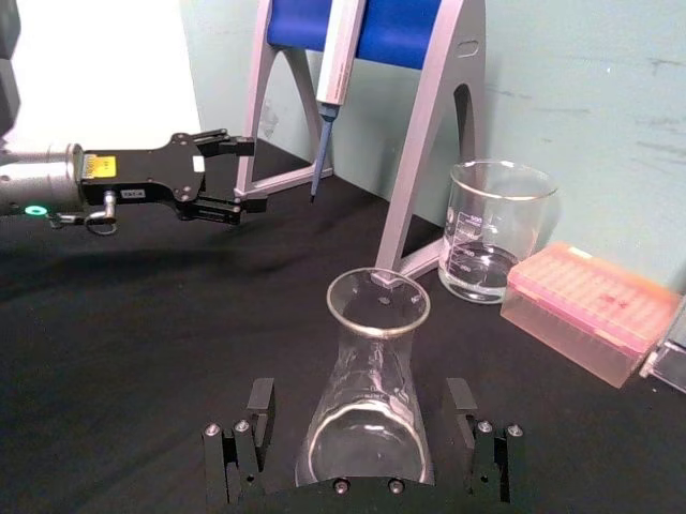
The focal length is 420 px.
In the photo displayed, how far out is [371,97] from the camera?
57.5cm

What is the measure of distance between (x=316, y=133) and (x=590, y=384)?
0.489 m

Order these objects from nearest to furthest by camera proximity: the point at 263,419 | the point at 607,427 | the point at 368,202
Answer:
the point at 263,419
the point at 607,427
the point at 368,202

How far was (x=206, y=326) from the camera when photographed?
381 millimetres

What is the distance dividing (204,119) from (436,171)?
741mm

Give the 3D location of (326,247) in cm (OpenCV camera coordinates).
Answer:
(-1.6, -1.1, 49.9)

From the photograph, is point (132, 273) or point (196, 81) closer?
point (132, 273)

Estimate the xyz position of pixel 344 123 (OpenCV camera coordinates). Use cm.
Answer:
(0.7, -20.2, 63.6)

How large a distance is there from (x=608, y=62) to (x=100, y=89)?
97.7 centimetres

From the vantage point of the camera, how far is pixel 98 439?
11.14 inches

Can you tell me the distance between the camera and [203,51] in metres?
0.935

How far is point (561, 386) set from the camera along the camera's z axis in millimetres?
332

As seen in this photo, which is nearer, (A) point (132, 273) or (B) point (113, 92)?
(A) point (132, 273)

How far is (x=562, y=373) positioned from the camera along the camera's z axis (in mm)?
343

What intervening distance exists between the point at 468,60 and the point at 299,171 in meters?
0.356

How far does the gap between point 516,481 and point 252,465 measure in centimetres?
7.8

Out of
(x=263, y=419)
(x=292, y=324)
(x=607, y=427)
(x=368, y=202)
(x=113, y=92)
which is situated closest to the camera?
(x=263, y=419)

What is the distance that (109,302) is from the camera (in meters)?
0.407

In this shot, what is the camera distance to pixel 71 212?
353mm

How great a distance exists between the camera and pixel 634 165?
0.356 m

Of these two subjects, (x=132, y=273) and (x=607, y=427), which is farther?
(x=132, y=273)

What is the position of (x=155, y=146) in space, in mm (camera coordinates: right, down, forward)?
(-464, -281, 1059)

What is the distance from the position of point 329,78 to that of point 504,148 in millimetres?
196
